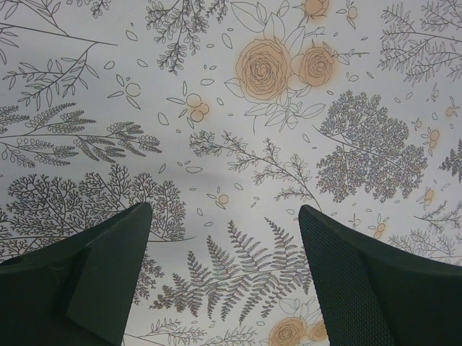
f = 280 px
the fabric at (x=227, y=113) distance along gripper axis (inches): 2.8
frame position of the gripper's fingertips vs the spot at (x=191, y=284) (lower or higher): higher
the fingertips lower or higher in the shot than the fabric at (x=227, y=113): lower
